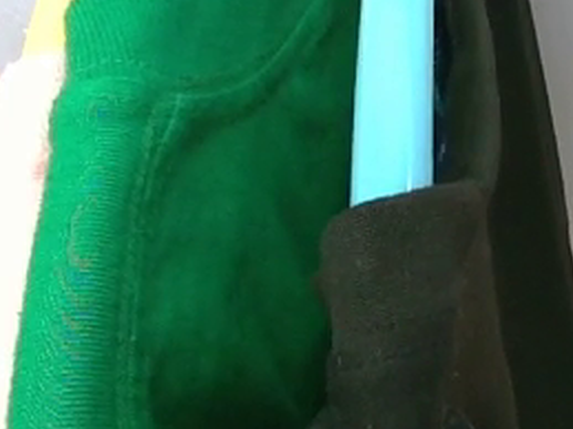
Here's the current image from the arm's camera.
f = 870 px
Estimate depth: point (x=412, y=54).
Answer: I'd estimate 13.5 centimetres.
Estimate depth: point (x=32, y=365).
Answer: About 12.0 centimetres from the camera.
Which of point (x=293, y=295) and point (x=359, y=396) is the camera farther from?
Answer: Point (x=293, y=295) is farther.
